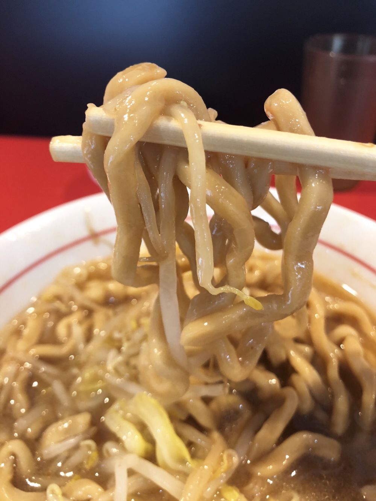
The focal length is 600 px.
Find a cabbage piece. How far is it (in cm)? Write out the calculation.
Position in the image: (161, 433)
Endpoints: (138, 394), (185, 470)
Apparent size = √((185 - 138)² + (470 - 394)²) = 89 px
Actual size ≈ 3.6 cm
Depth = focal length × actual size / apparent size = 600 × 3.6 / 89 = 24.3 cm
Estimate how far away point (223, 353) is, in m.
0.226
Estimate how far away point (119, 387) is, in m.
0.263
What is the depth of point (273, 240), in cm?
22.8
